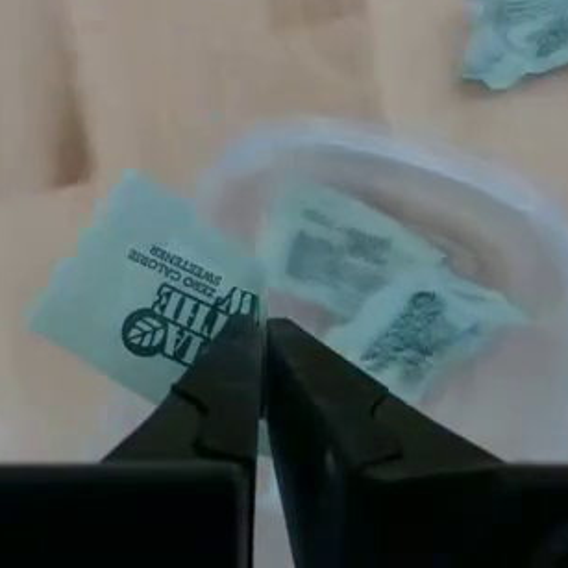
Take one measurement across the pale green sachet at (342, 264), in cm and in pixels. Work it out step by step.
Actual span ≈ 3.1 cm
Endpoints: (325, 306), (368, 206)
Apparent span = √((368 - 325)² + (306 - 206)²) = 109 px
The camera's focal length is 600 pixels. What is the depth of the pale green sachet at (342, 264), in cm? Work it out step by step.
Depth = focal length · actual span / apparent span = 600 · 3.1 / 109 = 17.1 cm
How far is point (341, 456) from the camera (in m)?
0.063
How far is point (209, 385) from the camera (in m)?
0.077
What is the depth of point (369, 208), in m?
0.173
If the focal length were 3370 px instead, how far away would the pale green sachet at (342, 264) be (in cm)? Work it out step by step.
Depth = focal length · actual span / apparent span = 3370 · 3.1 / 109 = 95.8 cm
